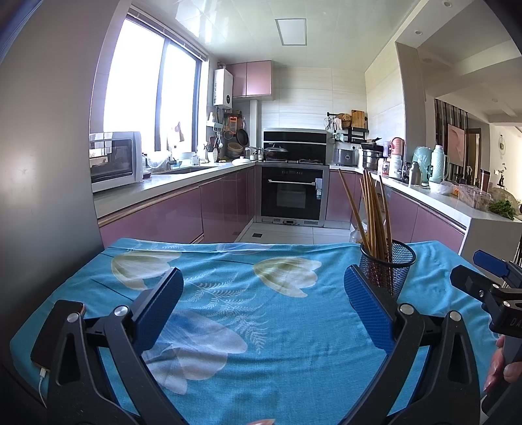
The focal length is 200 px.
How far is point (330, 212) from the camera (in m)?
2.435
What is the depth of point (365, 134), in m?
2.520
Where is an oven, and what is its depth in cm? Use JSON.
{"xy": [294, 191], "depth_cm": 245.1}
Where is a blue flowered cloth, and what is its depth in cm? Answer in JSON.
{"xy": [263, 335], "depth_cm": 22.5}
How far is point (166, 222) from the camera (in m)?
0.860
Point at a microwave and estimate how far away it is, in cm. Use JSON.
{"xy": [115, 154], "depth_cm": 66.9}
